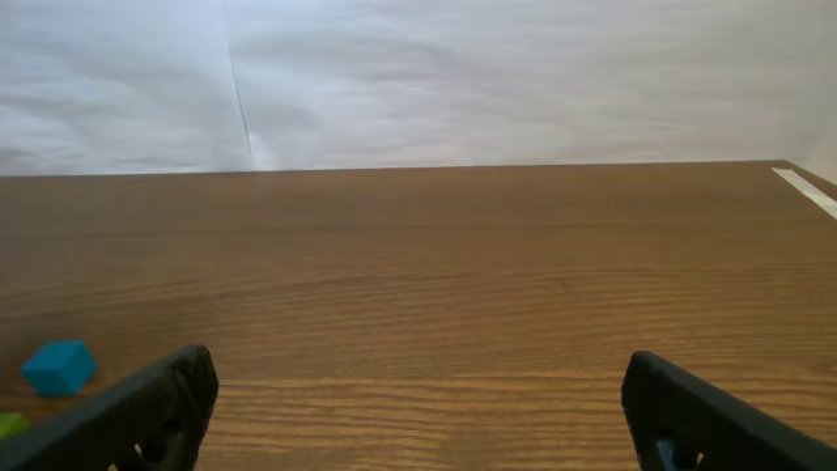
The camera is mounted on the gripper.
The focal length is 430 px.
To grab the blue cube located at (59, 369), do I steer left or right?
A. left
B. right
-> A.
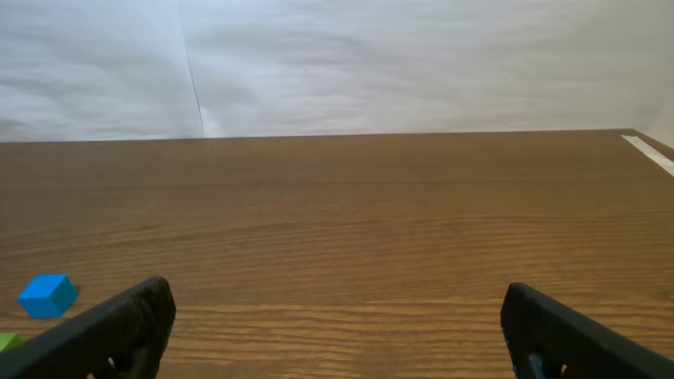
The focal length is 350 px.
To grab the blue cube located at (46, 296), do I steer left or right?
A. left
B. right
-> A.
